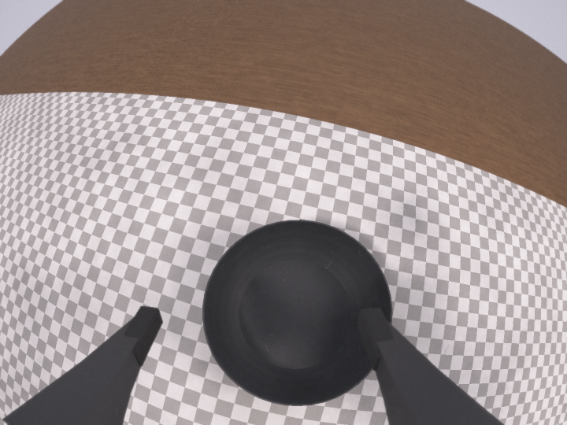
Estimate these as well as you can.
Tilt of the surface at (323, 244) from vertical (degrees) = 31
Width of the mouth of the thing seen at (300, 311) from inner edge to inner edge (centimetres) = 10.4
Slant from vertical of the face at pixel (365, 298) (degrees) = 36
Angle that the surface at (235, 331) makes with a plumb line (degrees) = 45
